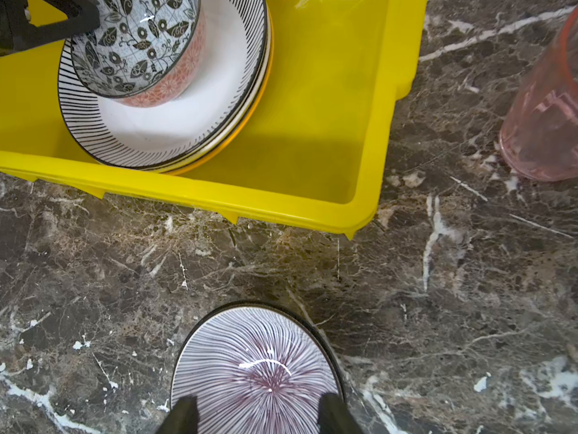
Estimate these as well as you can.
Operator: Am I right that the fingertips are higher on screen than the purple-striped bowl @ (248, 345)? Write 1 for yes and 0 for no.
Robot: 0.
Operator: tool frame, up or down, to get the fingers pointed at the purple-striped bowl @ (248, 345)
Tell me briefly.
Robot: You'd move down.
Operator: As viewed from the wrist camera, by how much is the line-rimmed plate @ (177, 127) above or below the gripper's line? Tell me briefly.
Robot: Move 5.0 centimetres up.
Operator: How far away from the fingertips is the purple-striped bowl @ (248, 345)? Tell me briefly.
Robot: About 11.9 centimetres straight-line.
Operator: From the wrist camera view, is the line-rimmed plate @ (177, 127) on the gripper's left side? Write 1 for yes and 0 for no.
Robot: 1
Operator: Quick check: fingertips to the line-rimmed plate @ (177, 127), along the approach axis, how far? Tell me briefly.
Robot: The line-rimmed plate @ (177, 127): 22.4 centimetres.
